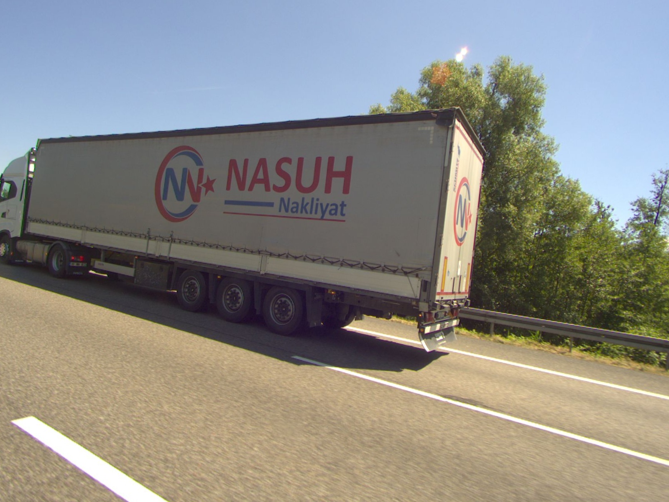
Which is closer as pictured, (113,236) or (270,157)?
(270,157)

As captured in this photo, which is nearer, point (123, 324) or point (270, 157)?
point (123, 324)

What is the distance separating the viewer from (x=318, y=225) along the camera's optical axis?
7.68 metres

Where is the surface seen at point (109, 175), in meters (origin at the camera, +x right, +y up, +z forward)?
(-6.16, 1.97, 11.14)

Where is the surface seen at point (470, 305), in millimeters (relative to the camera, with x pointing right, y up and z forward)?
(2038, -793, 6269)

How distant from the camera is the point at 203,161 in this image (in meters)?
9.39

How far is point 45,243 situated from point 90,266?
160 inches

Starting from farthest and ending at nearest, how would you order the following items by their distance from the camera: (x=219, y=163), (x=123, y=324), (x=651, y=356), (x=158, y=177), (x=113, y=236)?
(x=651, y=356) → (x=113, y=236) → (x=158, y=177) → (x=219, y=163) → (x=123, y=324)

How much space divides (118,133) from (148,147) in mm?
1165

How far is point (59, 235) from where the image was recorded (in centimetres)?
1217

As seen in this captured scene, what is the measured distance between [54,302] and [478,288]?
804 cm

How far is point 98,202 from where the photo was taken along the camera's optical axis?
1127 cm

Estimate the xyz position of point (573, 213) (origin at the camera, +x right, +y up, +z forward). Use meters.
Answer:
(13.73, 2.08, 24.24)

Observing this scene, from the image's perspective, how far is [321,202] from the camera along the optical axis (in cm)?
769

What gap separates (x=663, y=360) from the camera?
12149 millimetres

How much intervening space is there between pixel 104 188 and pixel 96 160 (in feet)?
2.97

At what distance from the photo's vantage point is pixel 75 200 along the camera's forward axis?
468 inches

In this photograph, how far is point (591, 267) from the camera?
2459cm

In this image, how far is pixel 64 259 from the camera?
1196 cm

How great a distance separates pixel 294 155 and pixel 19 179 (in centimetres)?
1159

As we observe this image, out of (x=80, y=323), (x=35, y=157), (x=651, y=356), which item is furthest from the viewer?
(x=35, y=157)

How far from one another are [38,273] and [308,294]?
33.2ft

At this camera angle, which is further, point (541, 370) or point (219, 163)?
point (219, 163)
